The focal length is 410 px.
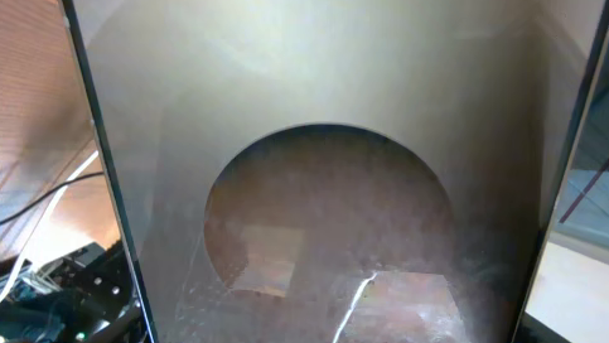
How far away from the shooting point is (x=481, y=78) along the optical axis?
0.213ft

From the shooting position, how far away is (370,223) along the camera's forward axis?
78 millimetres

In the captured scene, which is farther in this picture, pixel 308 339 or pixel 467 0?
pixel 308 339

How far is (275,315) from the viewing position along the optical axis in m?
0.088

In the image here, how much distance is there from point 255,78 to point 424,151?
32 millimetres

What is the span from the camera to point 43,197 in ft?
1.985

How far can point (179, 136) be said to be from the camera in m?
0.075

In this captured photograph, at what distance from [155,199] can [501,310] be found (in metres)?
0.073

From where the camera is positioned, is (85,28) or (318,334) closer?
(85,28)

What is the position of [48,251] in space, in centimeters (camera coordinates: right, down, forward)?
(-46.1, 14.5, 75.7)

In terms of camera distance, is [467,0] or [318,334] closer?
[467,0]

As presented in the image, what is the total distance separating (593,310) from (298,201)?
1776 millimetres

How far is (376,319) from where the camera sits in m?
0.086

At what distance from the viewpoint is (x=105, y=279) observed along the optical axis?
453mm

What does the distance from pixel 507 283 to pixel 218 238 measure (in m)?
0.058

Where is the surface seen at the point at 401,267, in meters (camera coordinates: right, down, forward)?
(0.020, 0.019, 0.081)

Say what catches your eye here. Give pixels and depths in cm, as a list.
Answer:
- phone [325, 211]: 7.8 cm

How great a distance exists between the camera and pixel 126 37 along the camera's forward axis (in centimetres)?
6.8
